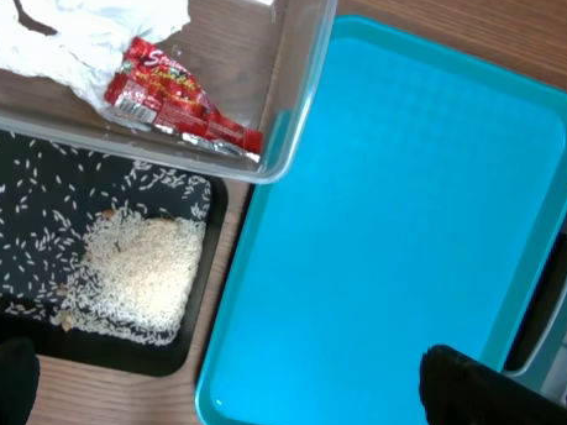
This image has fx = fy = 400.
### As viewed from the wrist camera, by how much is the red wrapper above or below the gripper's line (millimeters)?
20 millimetres up.

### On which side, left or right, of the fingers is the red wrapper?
Left.

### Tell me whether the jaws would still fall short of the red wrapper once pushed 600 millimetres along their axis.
No.

